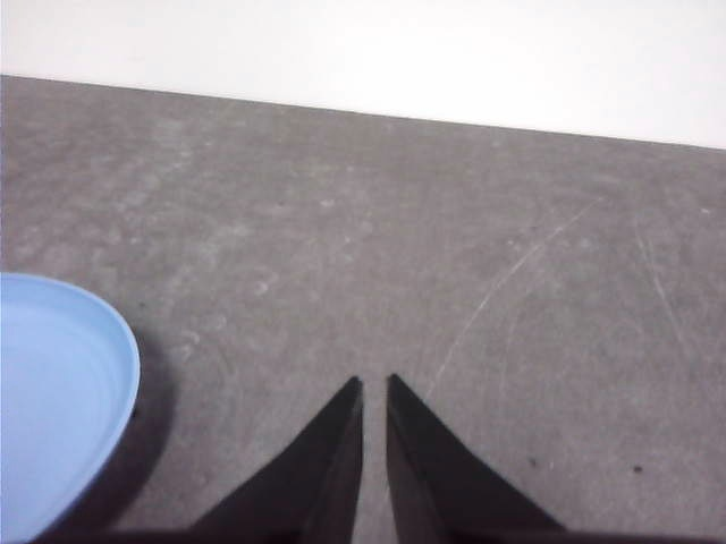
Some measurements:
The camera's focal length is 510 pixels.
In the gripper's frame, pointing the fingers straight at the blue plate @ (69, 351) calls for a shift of 16.1cm left and 6.6cm down.
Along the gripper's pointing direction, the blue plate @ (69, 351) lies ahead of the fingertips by 13.4cm.
